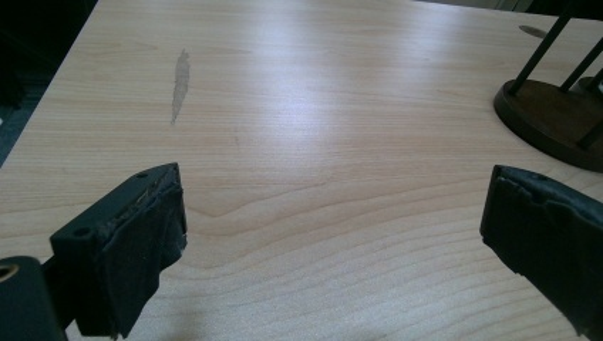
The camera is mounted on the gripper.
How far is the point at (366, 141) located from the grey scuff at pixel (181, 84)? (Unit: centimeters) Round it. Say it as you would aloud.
Thirteen centimetres
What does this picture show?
A light wood-grain tabletop with a few dark marks, seen between two black gripper fingers, with part of a dark round-based stand with upright rods at the right edge.
